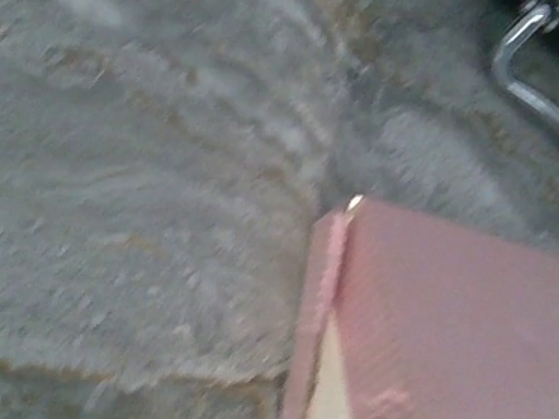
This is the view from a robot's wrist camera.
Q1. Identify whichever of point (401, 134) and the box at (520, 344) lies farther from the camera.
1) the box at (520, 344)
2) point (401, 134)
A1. 2

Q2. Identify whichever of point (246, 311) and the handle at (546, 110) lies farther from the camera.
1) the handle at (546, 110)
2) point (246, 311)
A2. 1

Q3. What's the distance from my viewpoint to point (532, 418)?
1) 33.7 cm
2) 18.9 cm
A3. 2

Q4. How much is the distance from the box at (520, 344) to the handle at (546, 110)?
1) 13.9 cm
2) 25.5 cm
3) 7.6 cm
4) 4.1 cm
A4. 1

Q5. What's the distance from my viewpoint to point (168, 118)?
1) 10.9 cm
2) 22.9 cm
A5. 2

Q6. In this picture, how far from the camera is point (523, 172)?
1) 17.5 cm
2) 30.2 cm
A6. 2

